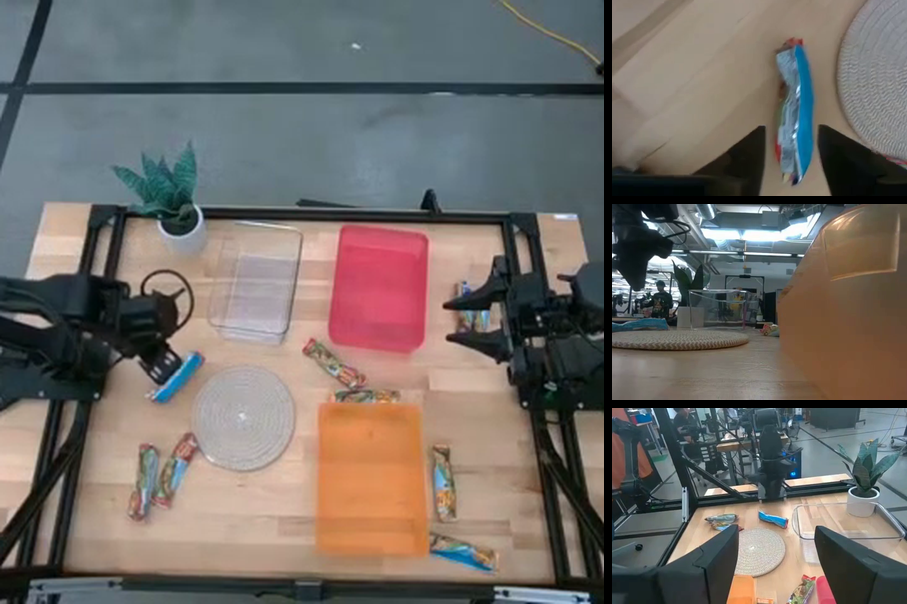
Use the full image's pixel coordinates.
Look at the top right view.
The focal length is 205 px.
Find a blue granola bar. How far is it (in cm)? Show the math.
Pixel: (793, 111)
Edge pixels: (781, 111), (813, 111)
Span in pixels = 813 - 781 = 32 px
True span ~ 3.0 cm
Distance = focal length * true span / span in pixels = 205 * 3.0 / 32 = 19.2 cm
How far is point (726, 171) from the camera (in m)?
0.063
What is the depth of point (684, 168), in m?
0.202
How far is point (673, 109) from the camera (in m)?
0.195
